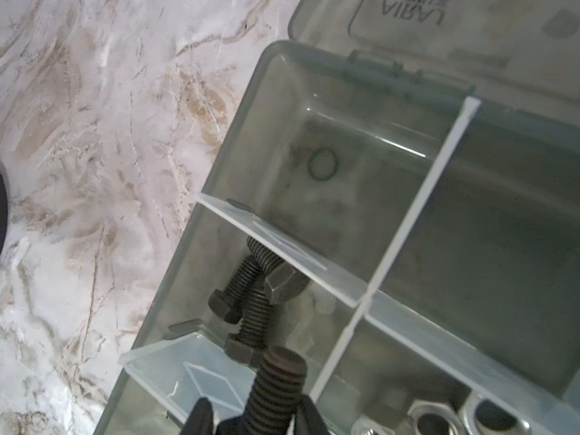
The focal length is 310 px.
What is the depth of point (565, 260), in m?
0.115
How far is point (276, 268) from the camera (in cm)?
14.0
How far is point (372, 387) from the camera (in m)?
0.140
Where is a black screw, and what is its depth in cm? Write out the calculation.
Position in the image: (274, 396)
Edge pixels: (248, 397), (293, 414)
Size in the image = √((293 - 248)² + (414 - 397)²) = 48 px
Real size ≈ 1.3 cm
Distance = focal length × real size / size in the image = 310 × 1.3 / 48 = 8.4 cm
